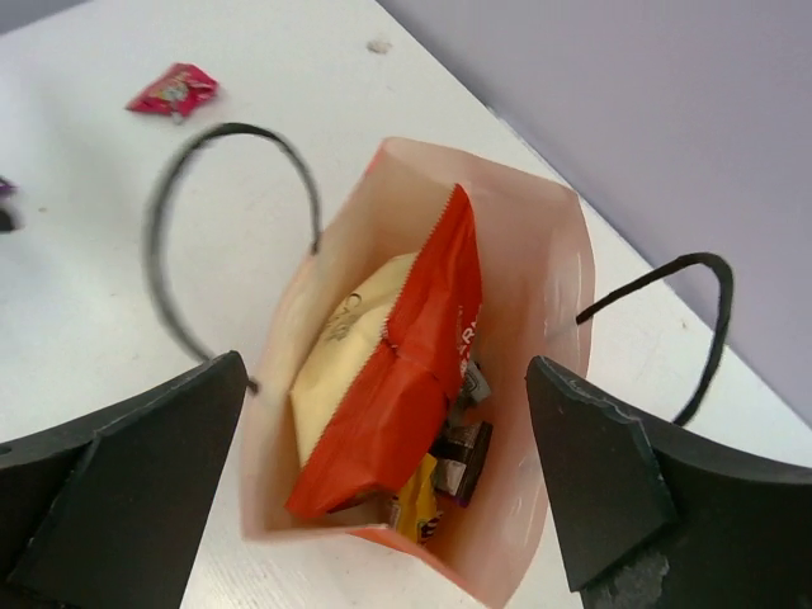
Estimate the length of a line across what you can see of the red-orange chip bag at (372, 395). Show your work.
Actual size ~ 18.4 cm
Endpoints: (310, 517), (470, 207)
Size in pixels = sqrt((470 - 310)**2 + (517 - 207)**2) = 349 px
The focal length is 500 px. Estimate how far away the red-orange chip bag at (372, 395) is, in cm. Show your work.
Distance = focal length * actual size / size in pixels = 500 * 18.4 / 349 = 26.4 cm
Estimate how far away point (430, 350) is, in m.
0.259
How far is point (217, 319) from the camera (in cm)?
49.5
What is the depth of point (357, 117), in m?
0.601
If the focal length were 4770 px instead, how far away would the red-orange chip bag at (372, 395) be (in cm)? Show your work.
Distance = focal length * actual size / size in pixels = 4770 * 18.4 / 349 = 251.5 cm
